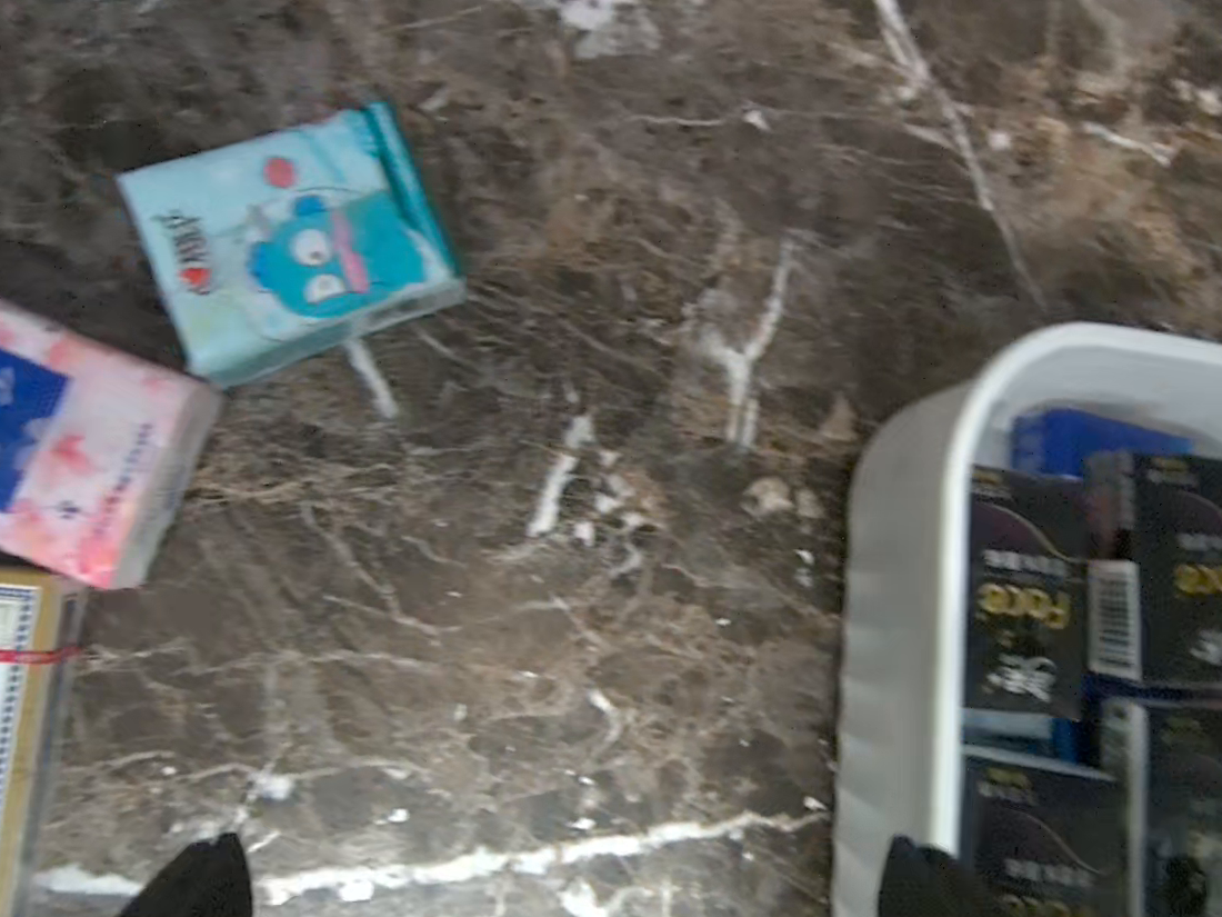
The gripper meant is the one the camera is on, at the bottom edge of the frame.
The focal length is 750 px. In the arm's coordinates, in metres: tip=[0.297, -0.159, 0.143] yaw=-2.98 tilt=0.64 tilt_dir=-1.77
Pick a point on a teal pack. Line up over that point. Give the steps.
Teal pack: at (293, 243)
Spot straight below the gripper: (468, 699)
Offset right in the picture ~ -0.049 m
Offset up in the picture ~ 0.113 m
Picture right, in the arm's axes = (cos(yaw), sin(yaw)) = (cos(-2.98), sin(-2.98)) = (-0.987, -0.161)
Picture up, in the arm's axes = (-sin(yaw), cos(yaw)) = (0.161, -0.987)
Move = offset right * picture right + offset up * picture up = -0.049 * (-0.987, -0.161) + 0.113 * (0.161, -0.987) = (0.067, -0.104) m
New position = tip + move = (0.297, -0.159) + (0.067, -0.104) = (0.364, -0.263) m
Length of the move = sqrt(0.067**2 + (-0.104)**2) = 0.124 m
Lined up already (within 0.02 m)? 0.124 >= 0.02, so no
